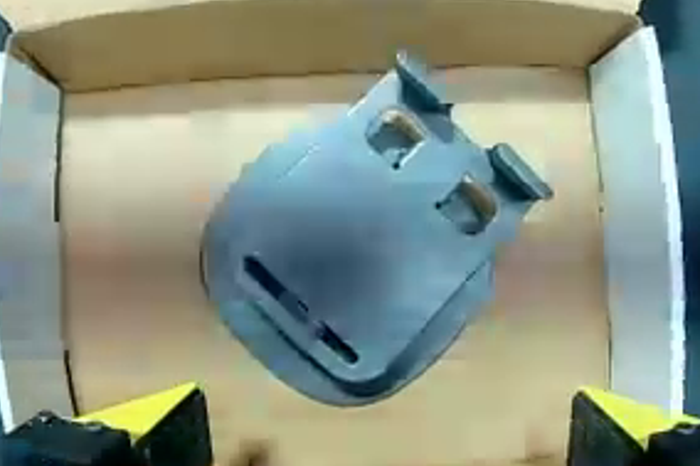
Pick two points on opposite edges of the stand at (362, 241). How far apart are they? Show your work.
Real size ≈ 8.5 cm
Edges: (252, 352), (468, 136)
Size in pixels = √((468 - 252)² + (352 - 136)²) = 305 px
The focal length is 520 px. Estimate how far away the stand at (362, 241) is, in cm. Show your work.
Distance = focal length × real size / size in pixels = 520 × 8.5 / 305 = 14.5 cm
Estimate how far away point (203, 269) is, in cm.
13.9
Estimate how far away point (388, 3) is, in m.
0.134
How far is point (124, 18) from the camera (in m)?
0.123
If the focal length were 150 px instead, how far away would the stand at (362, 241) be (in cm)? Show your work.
Distance = focal length × real size / size in pixels = 150 × 8.5 / 305 = 4.2 cm
